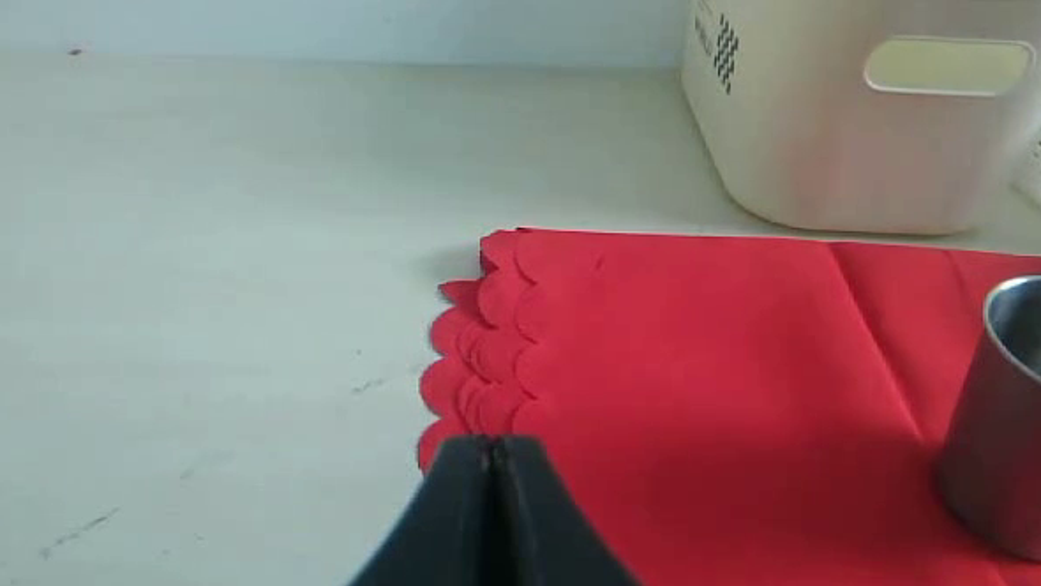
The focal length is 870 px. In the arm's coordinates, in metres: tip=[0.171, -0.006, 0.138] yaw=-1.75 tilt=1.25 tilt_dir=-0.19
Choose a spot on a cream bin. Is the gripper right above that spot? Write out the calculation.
Cream bin: at (860, 59)
Going straight down, the gripper lands: below the picture
Offset right in the picture: about 0.181 m
Offset up in the picture: about 0.323 m
Picture right, in the arm's axes = (cos(yaw), sin(yaw)) = (cos(-1.75), sin(-1.75)) = (-0.178, -0.984)
Picture up, in the arm's axes = (-sin(yaw), cos(yaw)) = (0.984, -0.178)
Move = offset right * picture right + offset up * picture up = 0.181 * (-0.178, -0.984) + 0.323 * (0.984, -0.178) = (0.286, -0.236) m
Goal = tip + move = (0.171, -0.006) + (0.286, -0.236) = (0.457, -0.242) m
Length of the move = sqrt(0.286^2 + (-0.236)^2) = 0.371 m
Lined up (within 0.02 m)? 0.371 >= 0.02, so no
